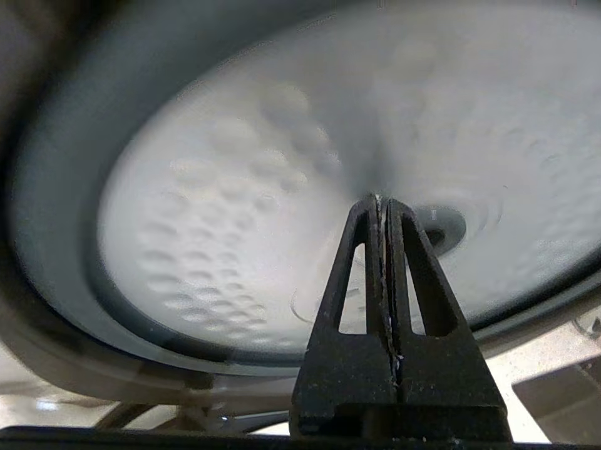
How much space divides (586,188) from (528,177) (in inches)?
1.33

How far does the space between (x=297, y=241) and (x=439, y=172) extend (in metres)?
0.06

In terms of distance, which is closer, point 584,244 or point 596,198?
point 596,198

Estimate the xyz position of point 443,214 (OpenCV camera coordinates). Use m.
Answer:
(0.056, -0.004, 0.156)

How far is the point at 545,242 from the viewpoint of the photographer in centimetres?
18.7

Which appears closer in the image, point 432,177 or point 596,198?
point 432,177

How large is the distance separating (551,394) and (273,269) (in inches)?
23.46

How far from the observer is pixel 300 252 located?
0.16 m

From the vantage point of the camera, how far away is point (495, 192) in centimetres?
15.1

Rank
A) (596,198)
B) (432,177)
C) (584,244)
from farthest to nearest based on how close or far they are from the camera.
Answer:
(584,244) → (596,198) → (432,177)

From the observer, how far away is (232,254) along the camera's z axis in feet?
0.50

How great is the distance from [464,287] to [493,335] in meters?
0.07

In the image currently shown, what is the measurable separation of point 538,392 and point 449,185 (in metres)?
0.55

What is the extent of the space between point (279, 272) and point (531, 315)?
6.89 inches

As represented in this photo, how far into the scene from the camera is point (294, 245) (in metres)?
0.15

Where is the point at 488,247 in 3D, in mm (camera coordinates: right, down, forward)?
(88, 11, 183)

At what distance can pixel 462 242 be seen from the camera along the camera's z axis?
0.17 metres

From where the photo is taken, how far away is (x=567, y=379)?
0.58 m

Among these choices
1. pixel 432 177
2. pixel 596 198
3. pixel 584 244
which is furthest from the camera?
pixel 584 244

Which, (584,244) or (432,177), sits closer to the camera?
(432,177)

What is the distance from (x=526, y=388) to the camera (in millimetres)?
528

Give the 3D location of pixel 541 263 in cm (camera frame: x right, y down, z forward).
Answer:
(12.8, 2.0, 20.5)

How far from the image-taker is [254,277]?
16.7cm
